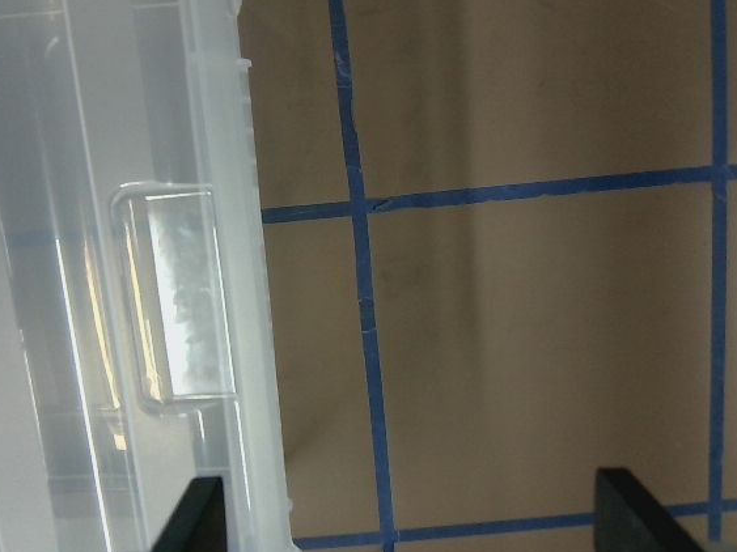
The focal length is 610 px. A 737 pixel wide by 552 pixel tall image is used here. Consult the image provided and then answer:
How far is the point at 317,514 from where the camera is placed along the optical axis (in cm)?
44.1

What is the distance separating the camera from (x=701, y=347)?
16.61 inches

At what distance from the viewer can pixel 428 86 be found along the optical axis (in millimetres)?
385

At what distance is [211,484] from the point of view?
140 millimetres

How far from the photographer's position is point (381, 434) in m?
0.430

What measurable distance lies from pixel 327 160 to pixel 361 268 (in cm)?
7.5

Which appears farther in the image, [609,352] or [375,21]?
[609,352]

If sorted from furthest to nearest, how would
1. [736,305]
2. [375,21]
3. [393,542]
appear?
[393,542]
[736,305]
[375,21]

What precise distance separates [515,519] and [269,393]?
10.15 inches

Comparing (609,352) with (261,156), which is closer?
(261,156)

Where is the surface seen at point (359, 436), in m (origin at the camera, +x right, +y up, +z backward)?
(-0.006, -0.113, -0.430)

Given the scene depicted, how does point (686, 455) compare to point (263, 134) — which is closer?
point (263, 134)

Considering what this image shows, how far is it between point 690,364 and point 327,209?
27.2cm

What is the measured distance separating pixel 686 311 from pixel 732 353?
0.046 metres

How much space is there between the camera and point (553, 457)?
436 millimetres

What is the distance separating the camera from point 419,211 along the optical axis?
40.0 centimetres

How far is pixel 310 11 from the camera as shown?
0.374 metres

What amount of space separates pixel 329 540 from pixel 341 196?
24.9 cm

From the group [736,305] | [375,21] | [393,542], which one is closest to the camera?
[375,21]

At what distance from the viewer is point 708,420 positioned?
0.432 metres

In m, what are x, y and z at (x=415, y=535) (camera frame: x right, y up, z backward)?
(0.034, -0.189, -0.447)

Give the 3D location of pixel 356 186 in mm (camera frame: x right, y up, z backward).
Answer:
(-8, 58, -396)

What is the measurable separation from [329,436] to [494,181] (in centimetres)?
20.9
